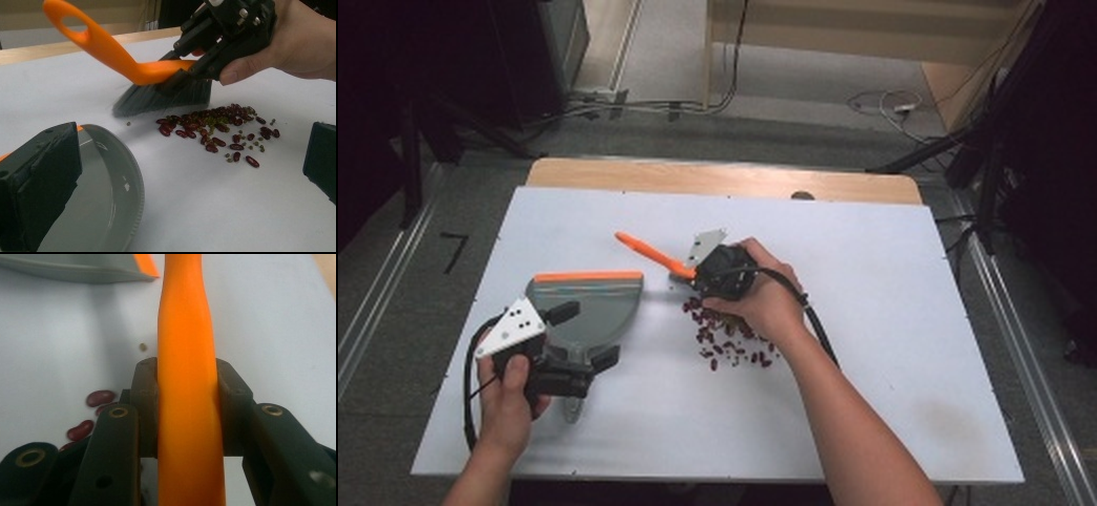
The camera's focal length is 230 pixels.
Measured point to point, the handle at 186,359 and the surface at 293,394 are 14.8cm apart.
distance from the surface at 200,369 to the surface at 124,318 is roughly 9.9cm
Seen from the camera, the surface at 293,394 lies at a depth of 18.5cm.
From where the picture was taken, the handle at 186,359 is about 7.3cm away.
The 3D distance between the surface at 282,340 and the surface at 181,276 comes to 15.3cm.
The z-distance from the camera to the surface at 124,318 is 15.5cm.
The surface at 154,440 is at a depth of 7.3cm.
